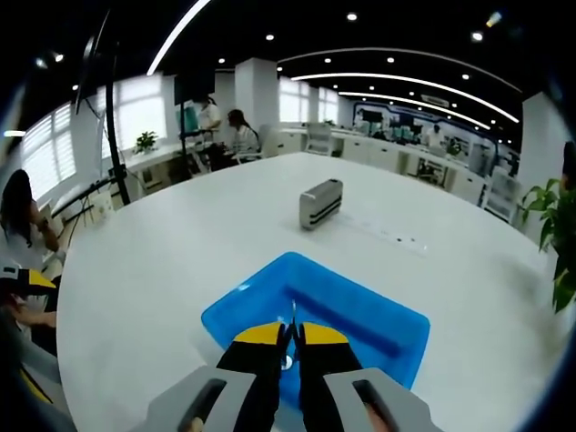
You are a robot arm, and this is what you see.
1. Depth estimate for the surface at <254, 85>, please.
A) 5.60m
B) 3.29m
B
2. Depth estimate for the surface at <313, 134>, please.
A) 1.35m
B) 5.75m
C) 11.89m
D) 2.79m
D
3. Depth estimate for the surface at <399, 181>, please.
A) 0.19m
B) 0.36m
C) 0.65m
C
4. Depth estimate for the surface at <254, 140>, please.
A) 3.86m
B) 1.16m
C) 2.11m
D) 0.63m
C
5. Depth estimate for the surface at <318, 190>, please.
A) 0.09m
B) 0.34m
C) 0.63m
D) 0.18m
B
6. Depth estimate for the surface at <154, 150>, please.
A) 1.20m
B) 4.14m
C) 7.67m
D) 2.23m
D
